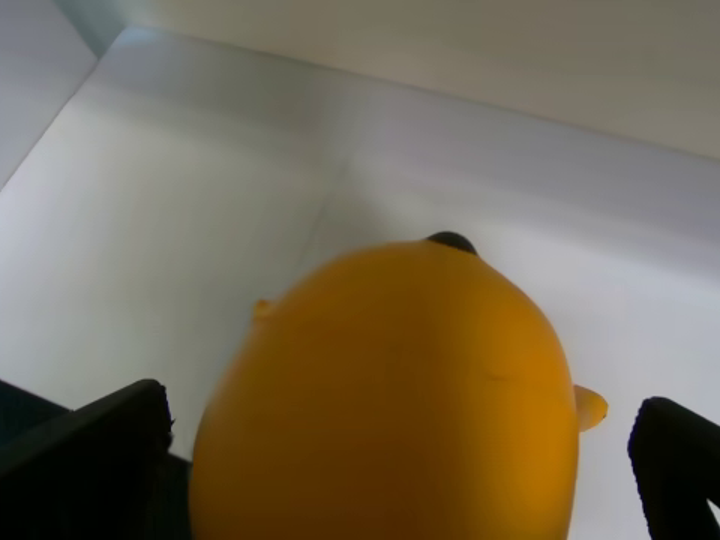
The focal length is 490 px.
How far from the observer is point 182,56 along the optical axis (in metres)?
0.269

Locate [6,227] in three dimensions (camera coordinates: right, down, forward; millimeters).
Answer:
(-167, -20, 234)

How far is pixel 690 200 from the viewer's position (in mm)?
205

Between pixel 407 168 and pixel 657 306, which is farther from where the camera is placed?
pixel 407 168

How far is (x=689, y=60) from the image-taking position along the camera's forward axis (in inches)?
7.04

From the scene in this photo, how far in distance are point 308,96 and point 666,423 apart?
0.710ft

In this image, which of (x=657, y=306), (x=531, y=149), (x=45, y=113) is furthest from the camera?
(x=45, y=113)

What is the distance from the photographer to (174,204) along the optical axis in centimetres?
23.0

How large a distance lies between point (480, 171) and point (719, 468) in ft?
0.548

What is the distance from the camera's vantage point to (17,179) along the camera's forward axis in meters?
0.245

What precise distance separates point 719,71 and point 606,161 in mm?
52

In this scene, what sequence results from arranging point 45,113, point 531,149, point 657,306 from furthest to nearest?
point 45,113 > point 531,149 > point 657,306

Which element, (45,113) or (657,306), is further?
(45,113)

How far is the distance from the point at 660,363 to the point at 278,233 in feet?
0.536

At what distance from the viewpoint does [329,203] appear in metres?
0.222

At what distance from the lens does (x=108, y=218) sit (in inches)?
9.07

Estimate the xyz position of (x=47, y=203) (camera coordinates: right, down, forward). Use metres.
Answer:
(-0.150, -0.032, 0.237)

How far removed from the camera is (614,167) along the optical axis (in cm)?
21.6

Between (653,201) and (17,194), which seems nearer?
(653,201)

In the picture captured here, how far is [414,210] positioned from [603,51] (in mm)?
98

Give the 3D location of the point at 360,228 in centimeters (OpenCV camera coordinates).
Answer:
(0.1, -1.8, 21.5)

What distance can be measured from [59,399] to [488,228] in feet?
0.623

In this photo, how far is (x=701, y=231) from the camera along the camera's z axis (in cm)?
19.9
